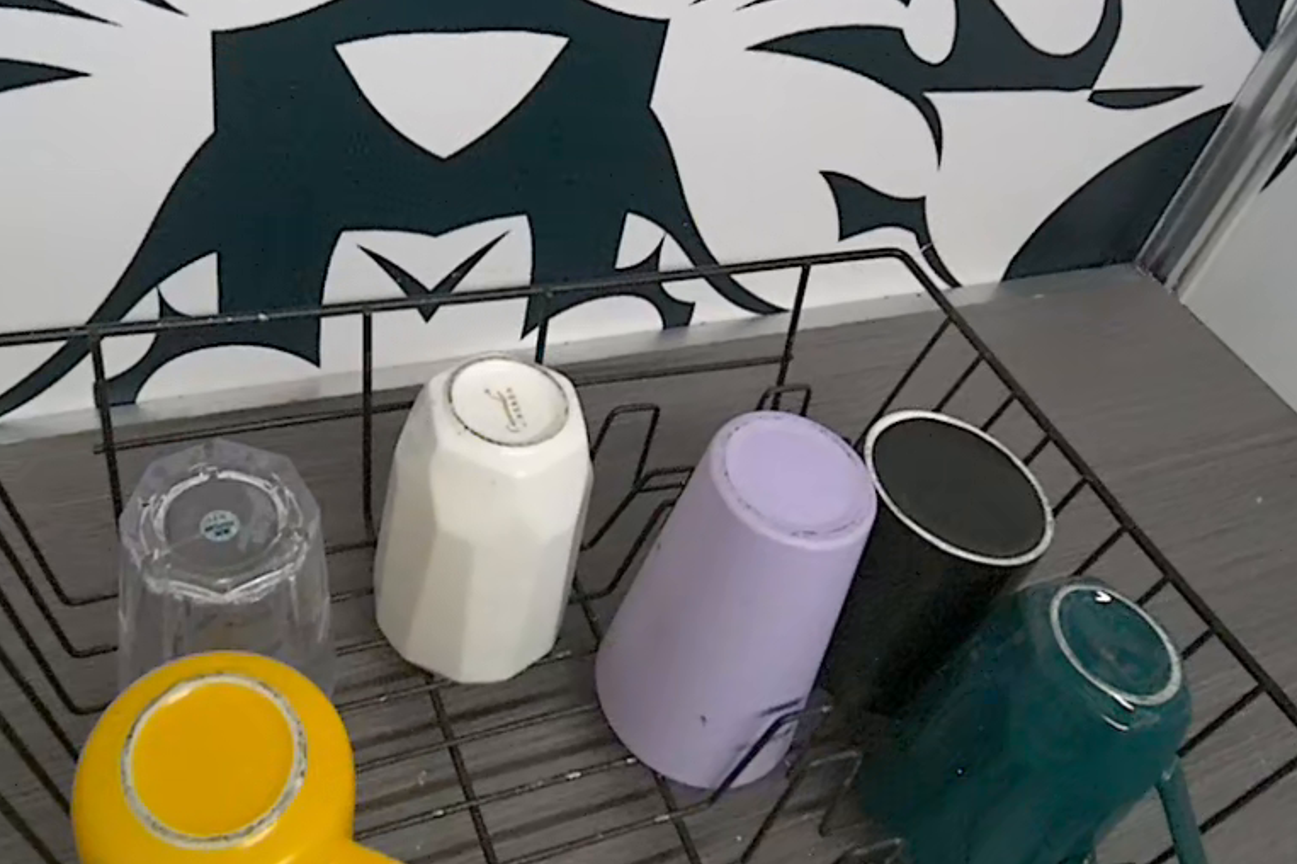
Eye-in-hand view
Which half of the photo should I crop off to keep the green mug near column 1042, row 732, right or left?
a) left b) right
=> a
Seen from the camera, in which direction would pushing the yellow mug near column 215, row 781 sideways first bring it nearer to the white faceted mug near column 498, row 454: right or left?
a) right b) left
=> a
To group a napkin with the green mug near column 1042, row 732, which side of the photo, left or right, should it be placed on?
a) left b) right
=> b
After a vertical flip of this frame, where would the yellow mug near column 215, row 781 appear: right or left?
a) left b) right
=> a
